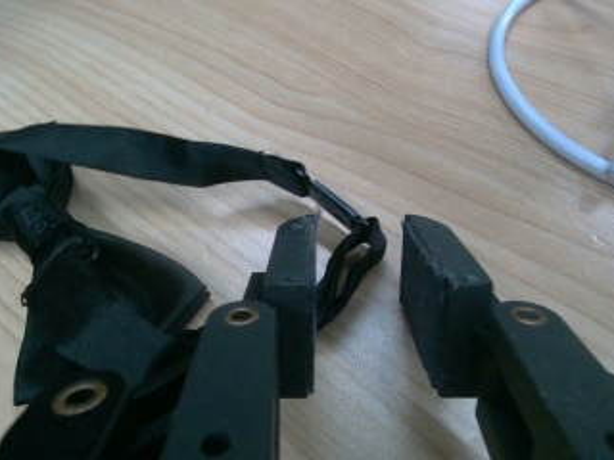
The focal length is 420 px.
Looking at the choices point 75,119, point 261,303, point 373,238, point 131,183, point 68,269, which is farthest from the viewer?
point 75,119

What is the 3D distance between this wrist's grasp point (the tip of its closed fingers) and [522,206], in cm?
5.2

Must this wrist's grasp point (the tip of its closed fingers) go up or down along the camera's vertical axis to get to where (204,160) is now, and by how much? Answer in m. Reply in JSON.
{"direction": "up", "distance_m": 0.027}

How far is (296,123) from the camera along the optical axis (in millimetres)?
149

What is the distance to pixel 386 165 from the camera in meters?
0.134

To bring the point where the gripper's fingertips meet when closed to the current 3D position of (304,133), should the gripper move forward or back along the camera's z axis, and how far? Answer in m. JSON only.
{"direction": "forward", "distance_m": 0.034}

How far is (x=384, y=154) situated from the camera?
13.7 centimetres

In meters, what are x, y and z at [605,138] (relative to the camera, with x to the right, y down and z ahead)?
(0.097, -0.030, 0.130)

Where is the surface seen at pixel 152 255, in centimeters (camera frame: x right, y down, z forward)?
(-3.5, 0.6, 9.6)

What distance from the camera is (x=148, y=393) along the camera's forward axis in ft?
0.201

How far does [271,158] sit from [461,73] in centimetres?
8.4

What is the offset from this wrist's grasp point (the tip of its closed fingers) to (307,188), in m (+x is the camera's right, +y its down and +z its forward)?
(-0.014, -0.018, 0.008)

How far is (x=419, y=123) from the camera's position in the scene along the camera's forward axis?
143 millimetres

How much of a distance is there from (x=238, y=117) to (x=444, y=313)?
111 millimetres

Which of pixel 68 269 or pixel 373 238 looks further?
pixel 373 238

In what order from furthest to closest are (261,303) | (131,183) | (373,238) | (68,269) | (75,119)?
(75,119) > (131,183) > (373,238) > (68,269) > (261,303)

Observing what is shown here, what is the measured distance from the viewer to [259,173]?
0.410 feet

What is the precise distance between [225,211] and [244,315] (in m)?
0.066

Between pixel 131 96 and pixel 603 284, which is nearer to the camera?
pixel 603 284

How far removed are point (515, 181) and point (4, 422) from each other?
15.2 centimetres

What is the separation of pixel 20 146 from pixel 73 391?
0.097 metres

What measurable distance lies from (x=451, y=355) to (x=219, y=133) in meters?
0.112

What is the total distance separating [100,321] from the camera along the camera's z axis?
0.281 feet

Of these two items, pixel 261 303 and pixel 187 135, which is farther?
pixel 187 135

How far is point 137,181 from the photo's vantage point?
0.142 meters

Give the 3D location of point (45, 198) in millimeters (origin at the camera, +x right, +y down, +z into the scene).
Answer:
(-76, -9, 124)

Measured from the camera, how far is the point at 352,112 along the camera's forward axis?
14.9 cm
